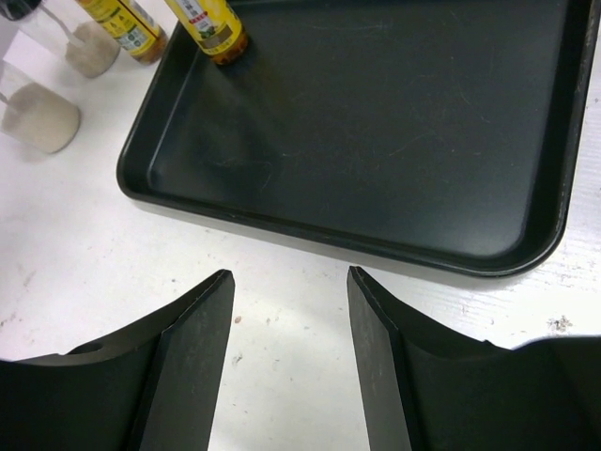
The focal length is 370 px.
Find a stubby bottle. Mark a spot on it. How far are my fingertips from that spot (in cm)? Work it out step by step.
Where the fingertips would meet: pixel (289, 276), depth ~ 14.9 cm
Stubby bottle: pixel (38, 117), depth ~ 37.6 cm
Forward = object depth - fingertip depth = 37.6 - 14.9 = 22.7 cm
Right of the fingertips ~ -26.7 cm
Down from the fingertips ~ -13.3 cm
Straight-line distance = sqrt(forward**2 + right**2 + down**2) = sqrt(22.7**2 + (-26.7)**2 + (-13.3)**2) = 37.5 cm
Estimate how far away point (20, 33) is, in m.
0.54
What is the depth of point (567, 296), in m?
0.20
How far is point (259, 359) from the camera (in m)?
0.25
